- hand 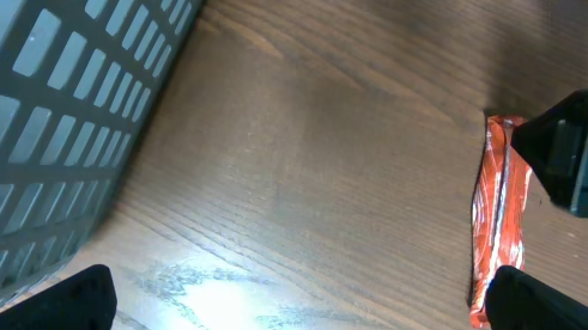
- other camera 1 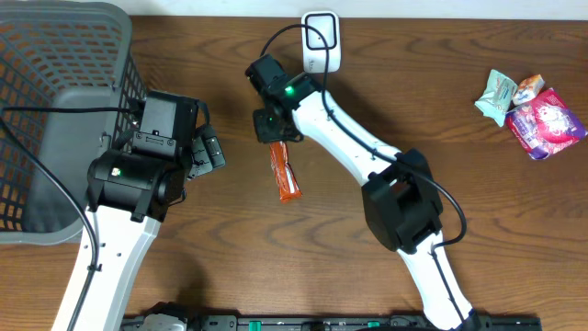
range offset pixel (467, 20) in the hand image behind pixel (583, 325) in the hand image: 28 cm
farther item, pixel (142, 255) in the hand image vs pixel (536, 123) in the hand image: pixel (142, 255) in the hand image
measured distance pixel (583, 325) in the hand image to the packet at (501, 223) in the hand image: 30 cm
